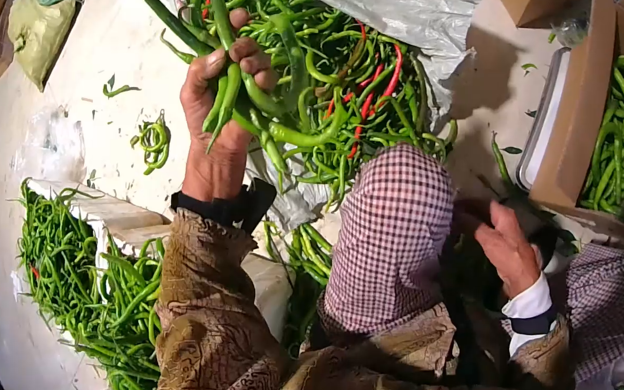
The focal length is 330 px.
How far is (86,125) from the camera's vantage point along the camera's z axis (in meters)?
1.100

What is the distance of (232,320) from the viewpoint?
0.325 meters

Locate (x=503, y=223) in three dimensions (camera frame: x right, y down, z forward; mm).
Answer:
(234, 42, 350)

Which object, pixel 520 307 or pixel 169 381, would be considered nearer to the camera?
pixel 169 381

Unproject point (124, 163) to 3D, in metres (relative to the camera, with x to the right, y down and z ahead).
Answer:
(-0.663, -0.093, 1.010)

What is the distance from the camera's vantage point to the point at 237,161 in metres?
0.332

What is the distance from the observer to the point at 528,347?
0.302m

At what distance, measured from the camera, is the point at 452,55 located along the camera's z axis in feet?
1.531

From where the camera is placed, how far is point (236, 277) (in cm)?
36.1

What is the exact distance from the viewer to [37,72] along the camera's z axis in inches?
45.55

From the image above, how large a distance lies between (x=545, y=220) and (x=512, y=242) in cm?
44.7

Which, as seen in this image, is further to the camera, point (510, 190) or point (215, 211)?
point (510, 190)

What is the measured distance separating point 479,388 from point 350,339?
18.2 cm

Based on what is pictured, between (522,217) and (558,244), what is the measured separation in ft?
0.431

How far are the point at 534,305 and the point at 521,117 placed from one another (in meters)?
0.507

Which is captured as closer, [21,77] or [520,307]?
[520,307]

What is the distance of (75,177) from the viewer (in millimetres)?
1107

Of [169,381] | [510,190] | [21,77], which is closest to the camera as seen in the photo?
[169,381]

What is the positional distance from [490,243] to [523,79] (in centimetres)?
51.4

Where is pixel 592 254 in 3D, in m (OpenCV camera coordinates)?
(0.528, 0.138, 0.436)

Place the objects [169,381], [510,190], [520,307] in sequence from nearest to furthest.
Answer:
[169,381], [520,307], [510,190]

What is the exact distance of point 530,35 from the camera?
59.4 centimetres

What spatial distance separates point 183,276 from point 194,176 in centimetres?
10.8
